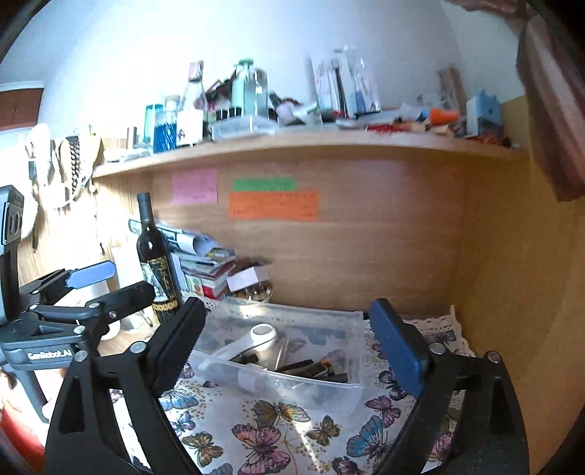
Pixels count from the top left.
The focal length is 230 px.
The z-distance from the camera to the surface at (223,200) is 50.3 cm.
The camera sees the surface at (99,232) at a depth of 38.5 cm.
Given the surface at (395,139) and the surface at (389,99), the farther one from the lens is the surface at (389,99).
The range from the camera to the surface at (344,252) is 46.6 cm.
